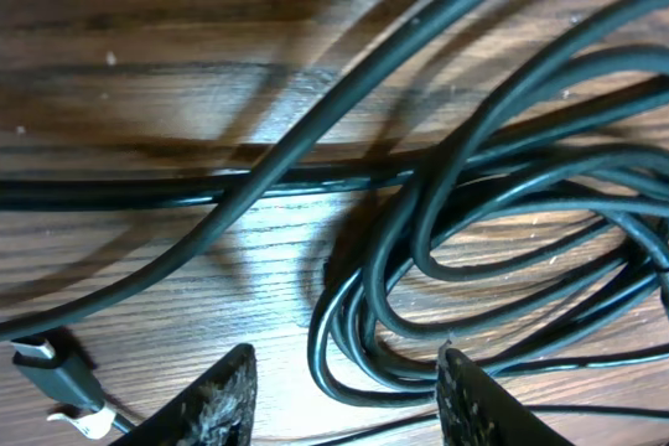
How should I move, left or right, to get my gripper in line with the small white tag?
left
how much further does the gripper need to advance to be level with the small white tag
approx. 9mm
